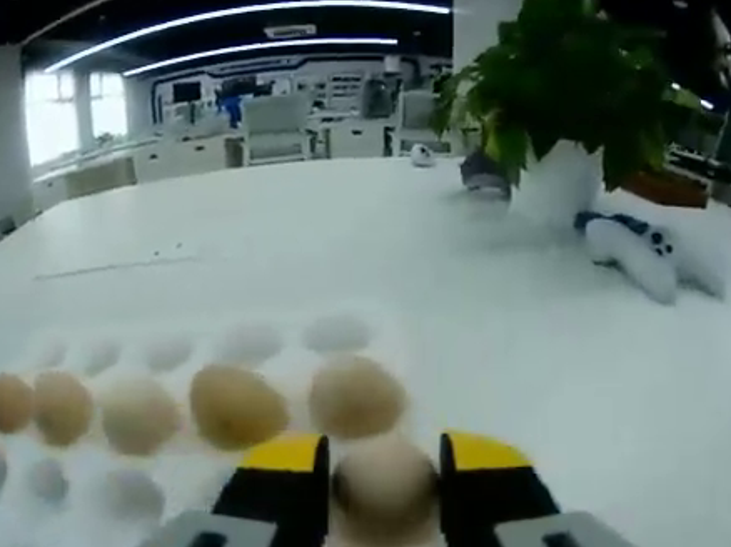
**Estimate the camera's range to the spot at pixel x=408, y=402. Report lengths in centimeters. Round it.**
Approximately 15 cm.

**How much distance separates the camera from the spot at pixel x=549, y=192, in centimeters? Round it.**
Approximately 41 cm.

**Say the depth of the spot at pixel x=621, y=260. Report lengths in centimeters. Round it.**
Approximately 31 cm.

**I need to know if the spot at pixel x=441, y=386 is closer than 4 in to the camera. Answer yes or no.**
No.

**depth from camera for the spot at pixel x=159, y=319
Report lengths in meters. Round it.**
Approximately 0.26 m.

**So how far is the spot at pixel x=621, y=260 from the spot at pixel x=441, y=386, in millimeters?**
Approximately 273 mm.

